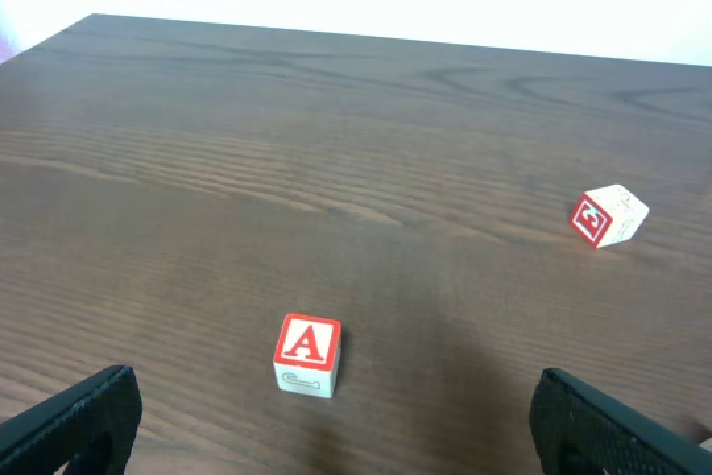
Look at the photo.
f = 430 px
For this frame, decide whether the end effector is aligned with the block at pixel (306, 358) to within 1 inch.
no
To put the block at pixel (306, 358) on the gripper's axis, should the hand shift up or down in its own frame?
down
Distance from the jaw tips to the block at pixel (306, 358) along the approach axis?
0.095 metres
